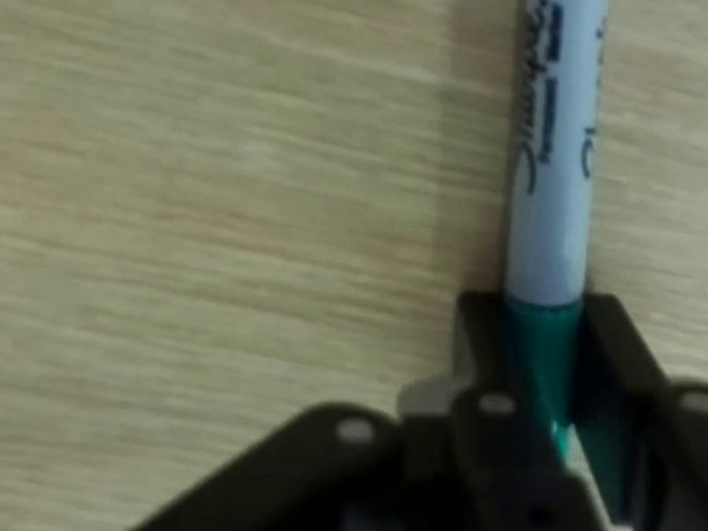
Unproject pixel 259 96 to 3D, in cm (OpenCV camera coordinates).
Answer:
(-1.4, -2.5, 14.7)

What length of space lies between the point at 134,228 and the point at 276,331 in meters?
0.03

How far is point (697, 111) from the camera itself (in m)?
0.15

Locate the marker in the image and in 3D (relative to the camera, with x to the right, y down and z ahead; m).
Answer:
[559, 56], at (0.029, -0.030, 0.142)

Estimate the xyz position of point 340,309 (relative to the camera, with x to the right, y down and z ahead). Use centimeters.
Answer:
(-0.2, 0.7, 16.2)

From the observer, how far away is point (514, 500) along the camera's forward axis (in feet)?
0.33

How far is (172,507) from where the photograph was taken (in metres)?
0.11

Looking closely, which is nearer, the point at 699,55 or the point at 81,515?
the point at 699,55

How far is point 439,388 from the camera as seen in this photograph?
16.3 centimetres

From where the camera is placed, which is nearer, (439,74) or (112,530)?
(439,74)

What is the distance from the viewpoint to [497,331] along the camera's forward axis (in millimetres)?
153

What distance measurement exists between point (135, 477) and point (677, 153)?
4.08 inches

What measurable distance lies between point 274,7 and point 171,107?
2.1cm

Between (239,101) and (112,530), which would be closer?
(239,101)

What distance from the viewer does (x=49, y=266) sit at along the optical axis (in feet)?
0.51

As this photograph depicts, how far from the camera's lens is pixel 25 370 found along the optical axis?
0.16 m

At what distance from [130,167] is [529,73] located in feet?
0.20

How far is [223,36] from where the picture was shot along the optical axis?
14.4 centimetres
